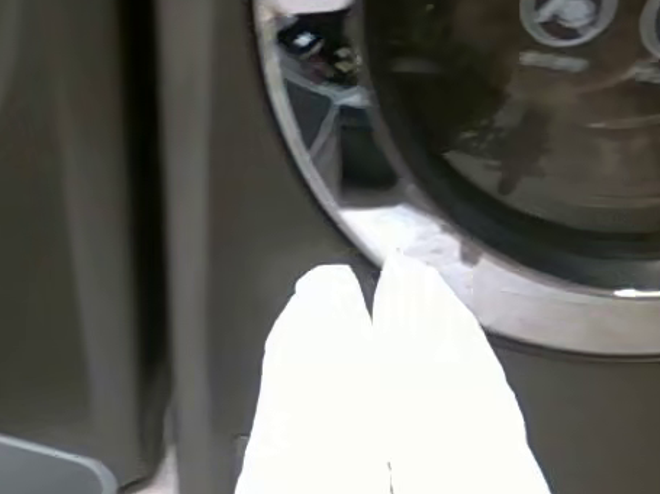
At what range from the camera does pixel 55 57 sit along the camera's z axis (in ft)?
2.217

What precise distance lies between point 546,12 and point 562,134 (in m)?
0.088

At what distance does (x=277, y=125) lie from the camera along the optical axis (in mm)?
661

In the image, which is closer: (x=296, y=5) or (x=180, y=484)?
(x=296, y=5)

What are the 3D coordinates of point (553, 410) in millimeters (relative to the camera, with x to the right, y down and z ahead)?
(187, 138, 788)

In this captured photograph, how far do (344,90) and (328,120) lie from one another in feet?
0.083

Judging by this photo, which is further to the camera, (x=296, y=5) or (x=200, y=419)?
(x=200, y=419)

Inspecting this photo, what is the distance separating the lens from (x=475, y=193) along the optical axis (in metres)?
0.688

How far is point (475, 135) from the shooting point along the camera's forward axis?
662mm

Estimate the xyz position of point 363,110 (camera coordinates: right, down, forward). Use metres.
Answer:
(0.021, -0.092, 0.641)

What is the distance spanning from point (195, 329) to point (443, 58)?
1.029 ft

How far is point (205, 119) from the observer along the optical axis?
0.679 metres

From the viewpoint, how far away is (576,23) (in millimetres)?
614

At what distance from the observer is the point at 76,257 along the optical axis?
2.531ft

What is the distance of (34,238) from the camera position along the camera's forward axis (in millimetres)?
757

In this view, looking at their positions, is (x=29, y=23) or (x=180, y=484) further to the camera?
(x=180, y=484)

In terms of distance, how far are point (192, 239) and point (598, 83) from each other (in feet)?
1.062

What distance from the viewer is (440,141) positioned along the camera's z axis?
2.178 ft

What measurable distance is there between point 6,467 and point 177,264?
8.57 inches

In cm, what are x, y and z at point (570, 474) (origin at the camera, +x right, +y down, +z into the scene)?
(21.4, 20.3, 82.7)

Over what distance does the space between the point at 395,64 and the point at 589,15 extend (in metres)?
0.126
